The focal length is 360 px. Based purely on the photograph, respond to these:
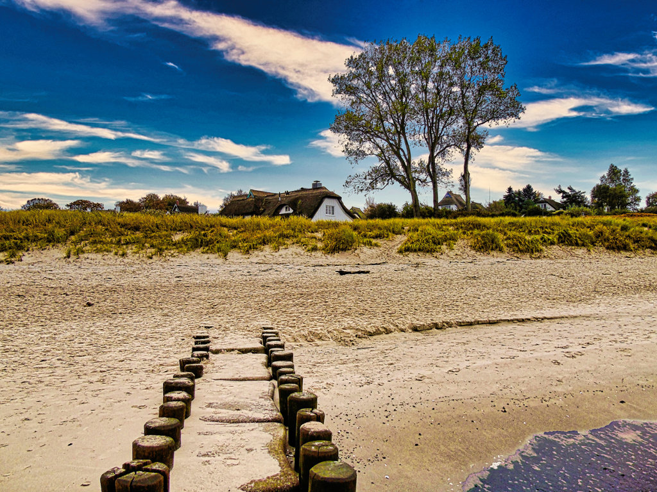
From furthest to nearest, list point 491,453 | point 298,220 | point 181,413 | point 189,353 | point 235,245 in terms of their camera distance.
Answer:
point 298,220, point 235,245, point 189,353, point 491,453, point 181,413

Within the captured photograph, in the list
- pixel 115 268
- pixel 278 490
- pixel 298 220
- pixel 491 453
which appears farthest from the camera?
pixel 298 220

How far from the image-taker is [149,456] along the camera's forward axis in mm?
1974

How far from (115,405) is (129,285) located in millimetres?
5467

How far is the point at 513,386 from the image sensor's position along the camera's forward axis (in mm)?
4137

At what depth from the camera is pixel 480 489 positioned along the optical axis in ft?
8.86

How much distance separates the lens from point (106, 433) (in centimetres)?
278

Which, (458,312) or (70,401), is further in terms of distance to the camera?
(458,312)

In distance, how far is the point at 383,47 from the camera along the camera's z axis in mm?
24875

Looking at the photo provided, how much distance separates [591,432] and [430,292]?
4.89m

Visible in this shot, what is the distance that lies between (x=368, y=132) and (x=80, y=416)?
1015 inches

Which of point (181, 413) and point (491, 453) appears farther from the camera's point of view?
point (491, 453)

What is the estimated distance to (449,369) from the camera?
14.9 feet

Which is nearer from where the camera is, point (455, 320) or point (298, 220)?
point (455, 320)

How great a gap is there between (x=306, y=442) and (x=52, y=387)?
10.8ft

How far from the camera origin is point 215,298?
25.0ft

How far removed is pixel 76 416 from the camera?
10.2 feet

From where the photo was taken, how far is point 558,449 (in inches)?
124

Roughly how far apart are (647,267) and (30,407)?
1470cm

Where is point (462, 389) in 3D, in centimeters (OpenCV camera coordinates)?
(152, 163, 404)

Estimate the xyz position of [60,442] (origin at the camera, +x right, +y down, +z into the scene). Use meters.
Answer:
(-2.00, 1.47, 2.66)

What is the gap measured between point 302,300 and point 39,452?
532 cm

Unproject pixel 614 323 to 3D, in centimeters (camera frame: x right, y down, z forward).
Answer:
(527, 144, 657)
